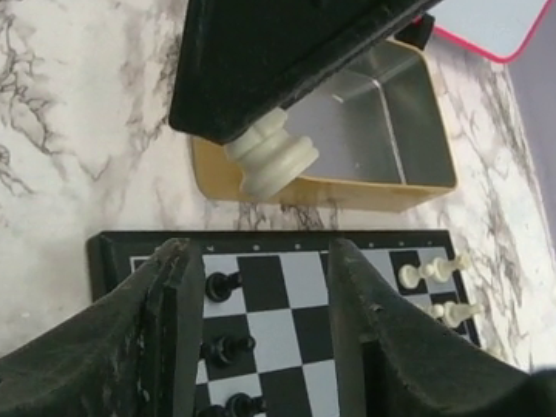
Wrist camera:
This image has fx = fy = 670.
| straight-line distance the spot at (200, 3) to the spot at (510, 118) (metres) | 0.608 |
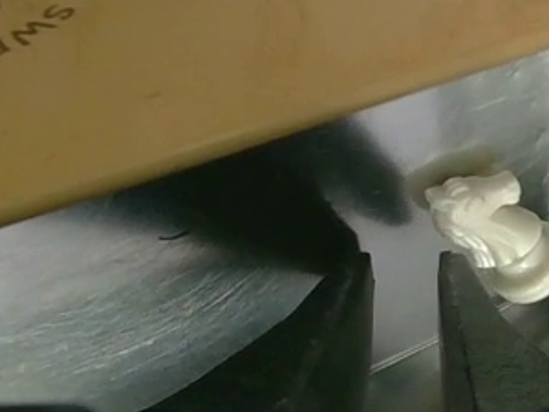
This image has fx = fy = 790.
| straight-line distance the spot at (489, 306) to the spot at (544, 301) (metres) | 0.074 |
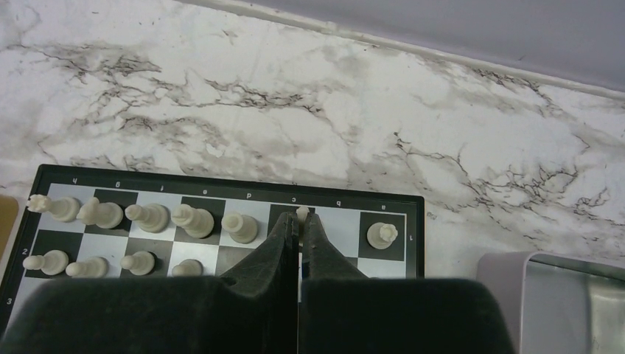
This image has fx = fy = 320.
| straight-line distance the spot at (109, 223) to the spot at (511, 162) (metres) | 0.303 |
